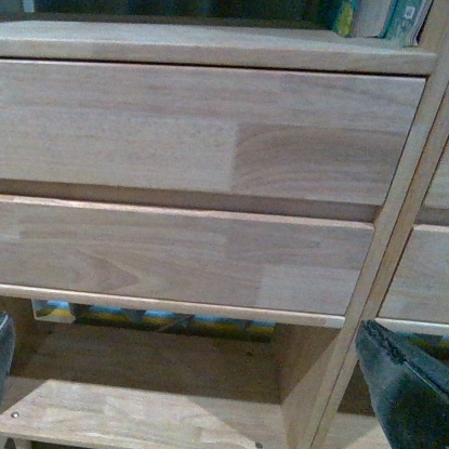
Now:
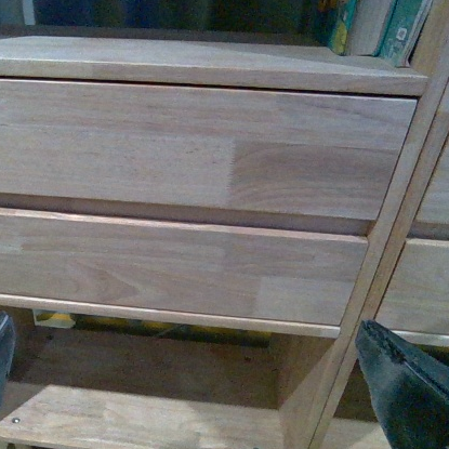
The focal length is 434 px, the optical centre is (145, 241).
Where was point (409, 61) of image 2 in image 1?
[417, 39]
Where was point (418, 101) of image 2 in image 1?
[426, 80]
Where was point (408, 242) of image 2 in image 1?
[415, 228]
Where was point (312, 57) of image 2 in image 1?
[317, 39]
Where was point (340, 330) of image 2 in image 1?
[345, 320]
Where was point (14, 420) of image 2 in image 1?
[13, 414]
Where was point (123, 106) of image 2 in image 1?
[124, 87]
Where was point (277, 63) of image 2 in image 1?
[281, 43]
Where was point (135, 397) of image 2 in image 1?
[136, 392]
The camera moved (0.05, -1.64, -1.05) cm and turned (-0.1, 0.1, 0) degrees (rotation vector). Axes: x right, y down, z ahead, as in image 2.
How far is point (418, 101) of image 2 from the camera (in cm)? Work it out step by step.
Match in image 1: (426, 80)
Lens distortion: small
Corrected for the turn = (426, 80) rotated by (0.1, -0.1, 0) degrees = (425, 79)
Parallax in y = 79 − 101 = -22 px
Pixels from centre = 79 − 241 = -162 px
Depth = (focal length × move down − pixels from centre × move ahead) ÷ parallax = (434 × (-1.64) − (-162) × (-1.05)) ÷ (-22) = (-711.76 − 170.1) ÷ (-22) = -881.86 ÷ (-22) = 40.1 cm
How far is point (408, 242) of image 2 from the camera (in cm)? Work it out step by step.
Match in image 1: (415, 228)
Lens distortion: small
Corrected for the turn = (415, 228) rotated by (0.1, -0.1, 0) degrees = (414, 227)
Parallax in y = 227 − 242 = -15 px
Pixels from centre = 227 − 241 = -14 px
Depth = (focal length × move down − pixels from centre × move ahead) ÷ parallax = (434 × (-1.64) − (-14) × (-1.05)) ÷ (-15) = (-711.76 − 14.7) ÷ (-15) = -726.46 ÷ (-15) = 48.4 cm
